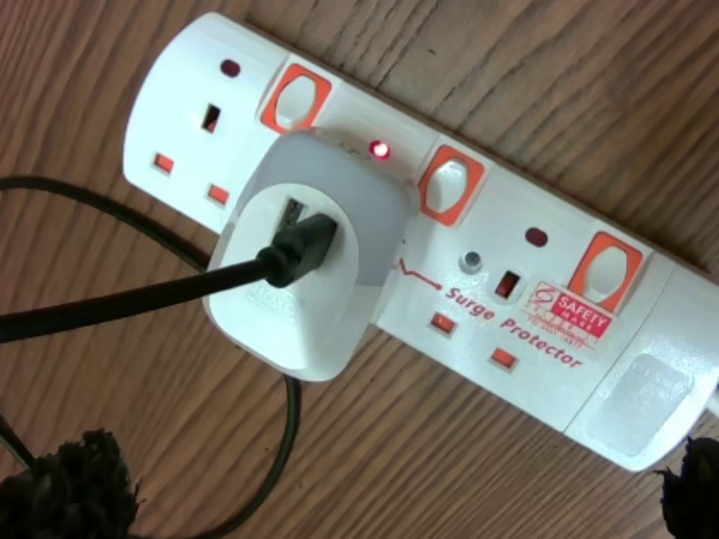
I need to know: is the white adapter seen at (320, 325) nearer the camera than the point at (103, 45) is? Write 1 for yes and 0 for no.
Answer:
1
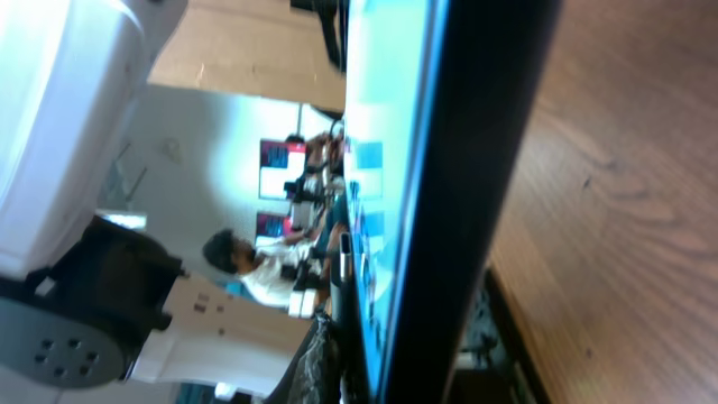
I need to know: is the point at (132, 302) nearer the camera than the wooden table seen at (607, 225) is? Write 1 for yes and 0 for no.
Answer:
1
